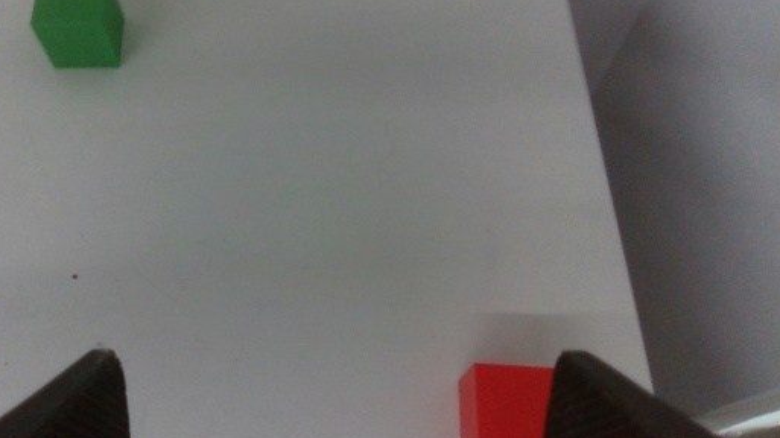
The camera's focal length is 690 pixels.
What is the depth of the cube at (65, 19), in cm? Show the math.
Real size ≈ 6.9 cm
Endpoints: (31, 19), (123, 19)
Size in the image = 123 - 31 = 92 px
Depth = focal length · real size / size in the image = 690 · 6.9 / 92 = 51.8 cm
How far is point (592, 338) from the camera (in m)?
0.436
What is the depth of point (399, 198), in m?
0.475
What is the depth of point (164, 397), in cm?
42.5
